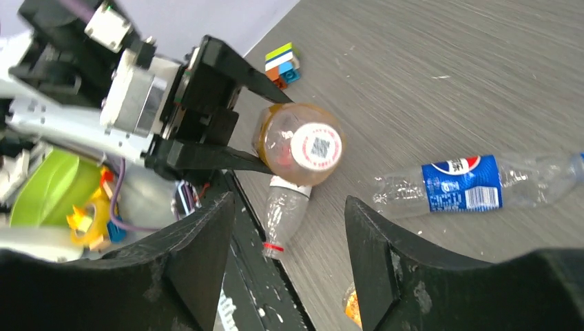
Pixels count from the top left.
If the arm must grab whichever item is horizontally nearer the right edge of the image, which does it take, the gold-labelled bottle at (299, 138) or the Pepsi bottle at (483, 183)? -> the Pepsi bottle
Rebuilding this photo as paper cutout layers, should the gold-labelled bottle at (299, 138) be placed in front of the Pepsi bottle at (483, 183)? -> yes
Which horizontal direction in the camera image points from the Pepsi bottle at (483, 183) toward the gold-labelled bottle at (299, 138): left or right? -> left
